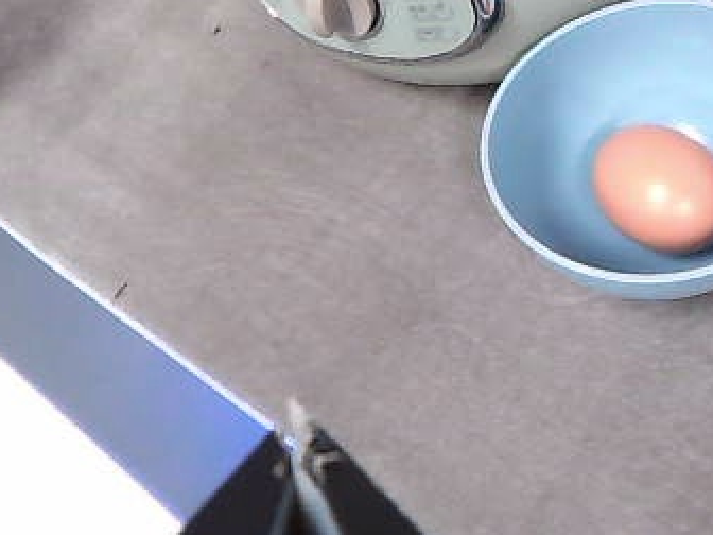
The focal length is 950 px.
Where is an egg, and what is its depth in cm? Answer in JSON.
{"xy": [661, 185], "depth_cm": 35.4}
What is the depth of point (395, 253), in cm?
42.0
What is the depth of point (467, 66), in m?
0.40
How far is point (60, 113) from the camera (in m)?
0.53
